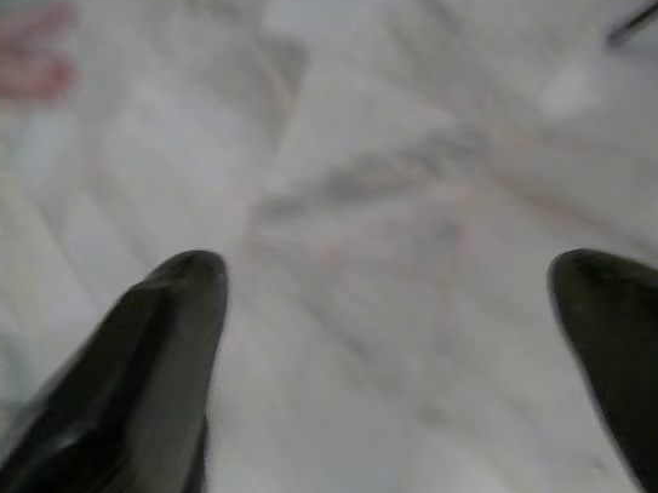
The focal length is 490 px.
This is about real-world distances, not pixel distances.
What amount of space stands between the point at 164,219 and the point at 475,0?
2.201 ft

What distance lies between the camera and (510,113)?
0.822 metres

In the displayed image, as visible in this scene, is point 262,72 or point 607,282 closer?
point 607,282

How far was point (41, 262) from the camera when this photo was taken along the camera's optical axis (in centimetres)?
83.7

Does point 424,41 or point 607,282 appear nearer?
point 607,282

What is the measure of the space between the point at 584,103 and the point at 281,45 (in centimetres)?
53.4

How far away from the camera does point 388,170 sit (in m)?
0.809

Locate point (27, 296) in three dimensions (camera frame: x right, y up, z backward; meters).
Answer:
(-0.513, -0.084, -0.827)

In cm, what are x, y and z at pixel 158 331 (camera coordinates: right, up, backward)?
(-2.3, -1.1, -6.6)

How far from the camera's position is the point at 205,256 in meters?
0.094

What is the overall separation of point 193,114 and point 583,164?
2.209ft

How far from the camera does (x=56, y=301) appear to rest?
0.817m

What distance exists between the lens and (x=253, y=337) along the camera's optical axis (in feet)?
2.459

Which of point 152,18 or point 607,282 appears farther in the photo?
point 152,18

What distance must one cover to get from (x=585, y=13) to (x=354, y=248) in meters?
0.575

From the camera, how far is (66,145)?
35.27 inches

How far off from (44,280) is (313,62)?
59.9 centimetres

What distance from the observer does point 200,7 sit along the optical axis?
0.944m

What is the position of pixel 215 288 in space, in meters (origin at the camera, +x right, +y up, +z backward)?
(-0.022, -0.008, -0.093)

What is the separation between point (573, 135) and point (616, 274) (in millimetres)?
840

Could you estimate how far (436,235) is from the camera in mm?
789
